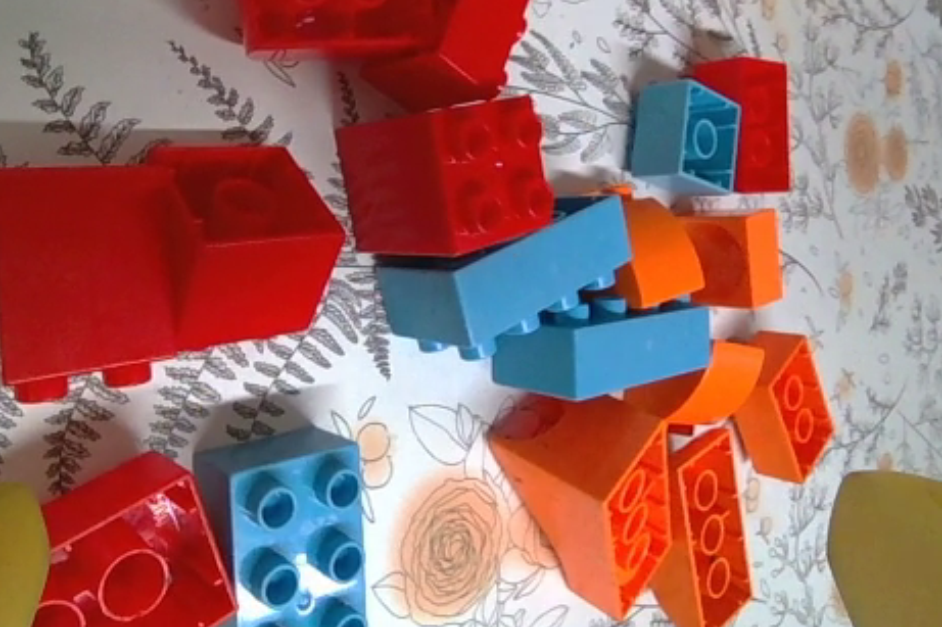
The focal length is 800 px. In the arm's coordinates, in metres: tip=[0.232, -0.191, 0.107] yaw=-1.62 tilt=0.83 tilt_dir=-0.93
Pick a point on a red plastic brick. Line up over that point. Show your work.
Red plastic brick: at (448, 180)
Where the gripper would land: (143, 401)
Offset right in the picture ≈ 0.052 m
Offset up in the picture ≈ 0.046 m
Picture right, in the arm's axes = (cos(yaw), sin(yaw)) = (cos(-1.62), sin(-1.62)) = (-0.049, -0.999)
Picture up, in the arm's axes = (-sin(yaw), cos(yaw)) = (0.999, -0.049)
Move = offset right · picture right + offset up · picture up = 0.052 · (-0.049, -0.999) + 0.046 · (0.999, -0.049) = (0.043, -0.054) m
Goal = tip + move = (0.232, -0.191) + (0.043, -0.054) = (0.275, -0.245) m
Length of the move = √(0.043² + (-0.054)²) = 0.069 m
Already lined up (within 0.02 m)? 0.069 ≥ 0.02, so no
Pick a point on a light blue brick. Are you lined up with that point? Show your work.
Light blue brick: at (280, 495)
Where the gripper would land: (143, 401)
Offset right in the picture ≈ 0.021 m
Offset up in the picture ≈ -0.020 m
Picture right, in the arm's axes = (cos(yaw), sin(yaw)) = (cos(-1.62), sin(-1.62)) = (-0.049, -0.999)
Picture up, in the arm's axes = (-sin(yaw), cos(yaw)) = (0.999, -0.049)
Move = offset right · picture right + offset up · picture up = 0.021 · (-0.049, -0.999) + (-0.020) · (0.999, -0.049) = (-0.021, -0.020) m
Goal = tip + move = (0.232, -0.191) + (-0.021, -0.020) = (0.211, -0.211) m
Length of the move = √((-0.021)² + (-0.020)²) = 0.029 m
Lined up (within 0.02 m)? 0.029 ≥ 0.02, so no
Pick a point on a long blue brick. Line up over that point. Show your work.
Long blue brick: at (599, 348)
Where the gripper would land: (143, 401)
Offset right in the picture ≈ 0.110 m
Offset up in the picture ≈ 0.003 m
Picture right, in the arm's axes = (cos(yaw), sin(yaw)) = (cos(-1.62), sin(-1.62)) = (-0.049, -0.999)
Picture up, in the arm's axes = (-sin(yaw), cos(yaw)) = (0.999, -0.049)
Move = offset right · picture right + offset up · picture up = 0.110 · (-0.049, -0.999) + 0.003 · (0.999, -0.049) = (-0.002, -0.110) m
Goal = tip + move = (0.232, -0.191) + (-0.002, -0.110) = (0.230, -0.301) m
Length of the move = √((-0.002)² + (-0.110)²) = 0.110 m
Already lined up (within 0.02 m)? 0.110 ≥ 0.02, so no
